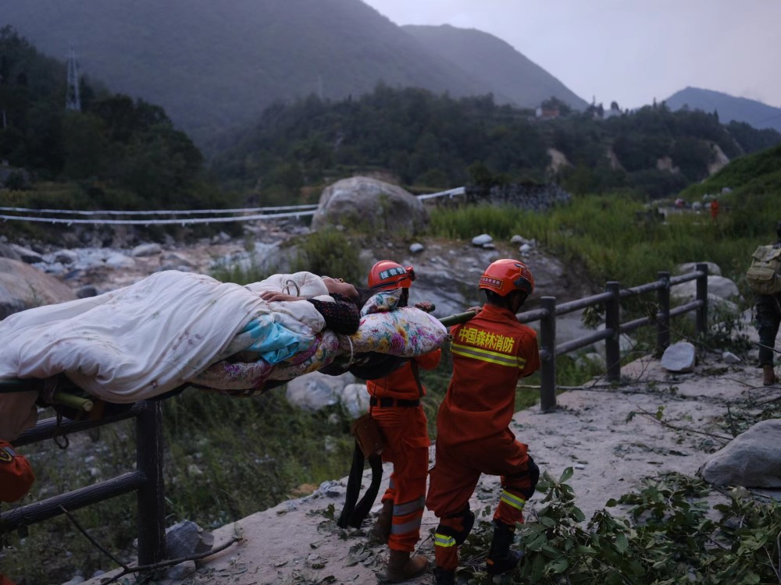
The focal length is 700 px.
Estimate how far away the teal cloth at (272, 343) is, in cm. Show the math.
Opposite edges: (245, 327), (295, 354)
Real span ~ 20.8 cm
Span in the image = sqrt((295 - 245)**2 + (354 - 327)**2) = 57 px
Distance = focal length * real span / span in the image = 700 * 20.8 / 57 = 255.4 cm
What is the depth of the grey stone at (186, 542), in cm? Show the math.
Opposite edges: (165, 539), (214, 539)
Real span ~ 26.7 cm
Span in the image = 214 - 165 = 49 px
Distance = focal length * real span / span in the image = 700 * 26.7 / 49 = 381.4 cm
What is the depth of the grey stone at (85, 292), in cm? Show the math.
Opposite edges: (75, 293), (98, 289)
Real span ~ 35.7 cm
Span in the image = sqrt((98 - 75)**2 + (293 - 289)**2) = 23 px
Distance = focal length * real span / span in the image = 700 * 35.7 / 23 = 1086.5 cm
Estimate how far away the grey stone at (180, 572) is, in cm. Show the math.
Opposite edges: (167, 576), (195, 565)
Real span ~ 15.9 cm
Span in the image = sqrt((195 - 167)**2 + (576 - 565)**2) = 30 px
Distance = focal length * real span / span in the image = 700 * 15.9 / 30 = 371.0 cm
